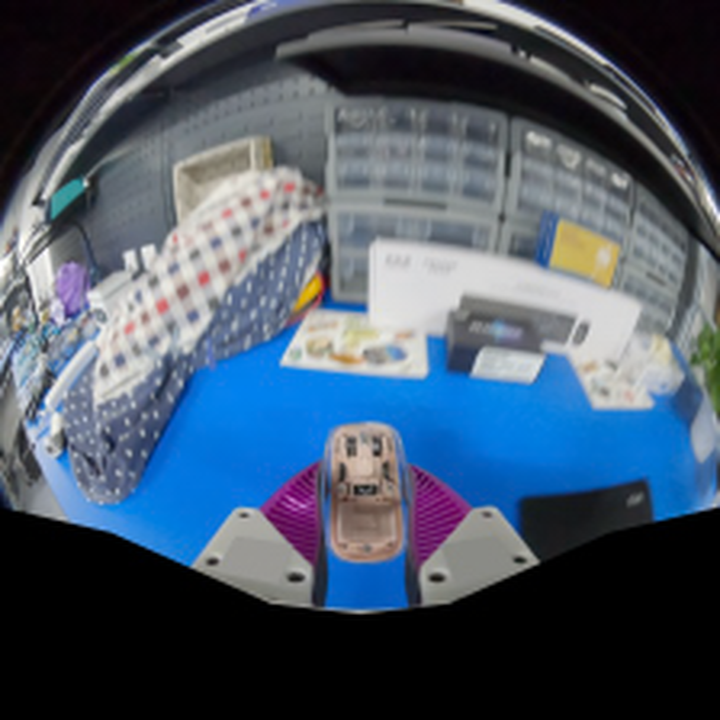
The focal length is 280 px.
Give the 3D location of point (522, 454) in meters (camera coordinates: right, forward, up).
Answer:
(0.188, 0.275, -0.111)

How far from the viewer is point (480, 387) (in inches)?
14.36

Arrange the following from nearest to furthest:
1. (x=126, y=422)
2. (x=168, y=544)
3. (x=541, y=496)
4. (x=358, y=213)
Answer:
(x=168, y=544) < (x=541, y=496) < (x=126, y=422) < (x=358, y=213)

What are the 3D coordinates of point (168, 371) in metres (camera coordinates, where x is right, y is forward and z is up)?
(-0.280, 0.340, -0.018)

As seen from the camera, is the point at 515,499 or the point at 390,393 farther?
the point at 390,393

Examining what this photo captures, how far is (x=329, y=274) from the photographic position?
51.5cm

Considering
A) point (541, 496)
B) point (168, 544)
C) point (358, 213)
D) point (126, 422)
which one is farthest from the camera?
point (358, 213)

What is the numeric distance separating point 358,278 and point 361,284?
0.014 metres

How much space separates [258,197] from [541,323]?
512 millimetres

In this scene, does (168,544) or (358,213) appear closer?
(168,544)

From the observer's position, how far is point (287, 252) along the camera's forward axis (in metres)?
0.425

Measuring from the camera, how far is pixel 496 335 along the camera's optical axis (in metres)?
0.370

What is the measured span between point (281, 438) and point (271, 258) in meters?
0.276

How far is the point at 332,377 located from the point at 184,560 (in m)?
0.303

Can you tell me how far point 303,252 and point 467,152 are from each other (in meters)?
0.318

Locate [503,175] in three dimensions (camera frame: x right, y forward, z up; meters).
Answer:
(0.223, 0.326, 0.288)

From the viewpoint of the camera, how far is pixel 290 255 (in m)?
0.426

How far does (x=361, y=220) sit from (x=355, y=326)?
182 mm

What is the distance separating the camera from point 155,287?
0.307 m

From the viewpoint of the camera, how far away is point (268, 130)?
458 millimetres

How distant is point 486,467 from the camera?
26.8 centimetres

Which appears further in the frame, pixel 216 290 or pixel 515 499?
pixel 216 290

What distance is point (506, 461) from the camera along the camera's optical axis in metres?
0.271
